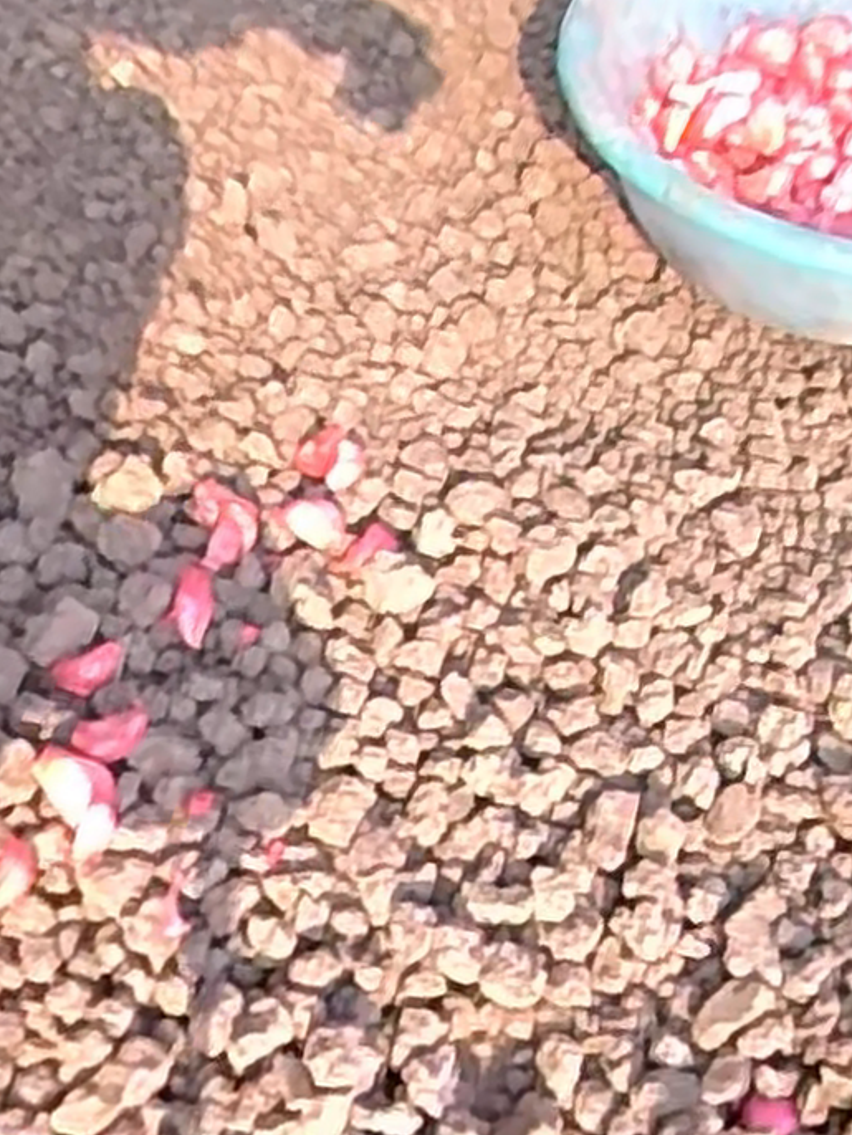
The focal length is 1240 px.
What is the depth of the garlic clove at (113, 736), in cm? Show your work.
Opposite edges: (68, 744), (148, 726)
True size: about 3.1 cm
Size in the image = sqrt((148 - 68)^2 + (744 - 726)^2) = 82 px
Distance = focal length * true size / size in the image = 1240 * 3.1 / 82 = 46.9 cm
